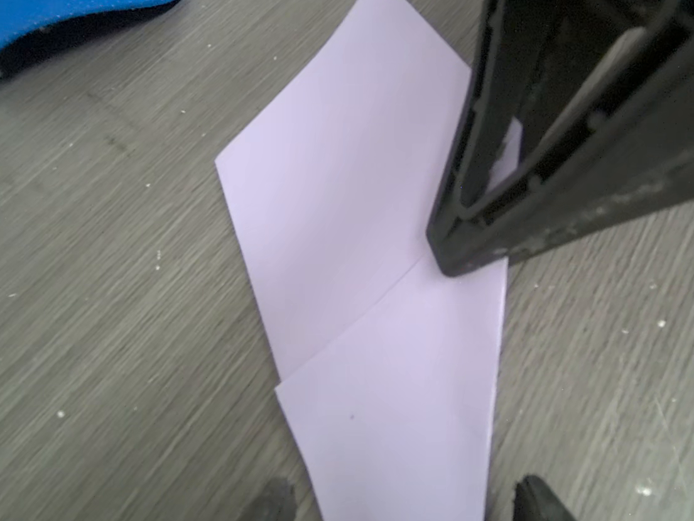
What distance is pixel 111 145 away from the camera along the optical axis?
22.7cm

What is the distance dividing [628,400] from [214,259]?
14.9cm

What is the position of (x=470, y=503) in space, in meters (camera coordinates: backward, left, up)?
(-0.109, -0.033, -0.061)

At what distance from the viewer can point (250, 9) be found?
0.851 ft

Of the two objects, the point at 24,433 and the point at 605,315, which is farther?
the point at 24,433

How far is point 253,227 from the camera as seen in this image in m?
0.175

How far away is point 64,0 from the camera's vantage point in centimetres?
25.4

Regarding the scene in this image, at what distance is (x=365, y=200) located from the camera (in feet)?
0.543

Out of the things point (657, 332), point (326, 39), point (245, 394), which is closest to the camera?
point (657, 332)

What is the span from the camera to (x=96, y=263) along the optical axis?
18.9 centimetres

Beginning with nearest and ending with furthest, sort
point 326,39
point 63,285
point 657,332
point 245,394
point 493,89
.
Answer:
point 493,89, point 657,332, point 245,394, point 63,285, point 326,39

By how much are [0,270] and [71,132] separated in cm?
7.7

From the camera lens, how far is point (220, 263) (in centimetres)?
17.2

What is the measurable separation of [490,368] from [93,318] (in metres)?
0.149

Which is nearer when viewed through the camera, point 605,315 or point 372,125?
point 605,315

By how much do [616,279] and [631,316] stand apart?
0.040ft

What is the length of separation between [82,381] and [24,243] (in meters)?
0.080

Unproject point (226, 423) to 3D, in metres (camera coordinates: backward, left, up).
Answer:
(-0.139, 0.037, -0.048)

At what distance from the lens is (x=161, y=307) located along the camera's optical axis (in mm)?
169

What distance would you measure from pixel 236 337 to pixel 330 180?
0.068 metres

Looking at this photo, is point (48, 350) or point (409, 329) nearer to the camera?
point (409, 329)

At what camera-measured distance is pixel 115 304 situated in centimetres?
17.5

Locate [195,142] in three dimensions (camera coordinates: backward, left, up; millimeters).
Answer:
(-211, 70, 52)
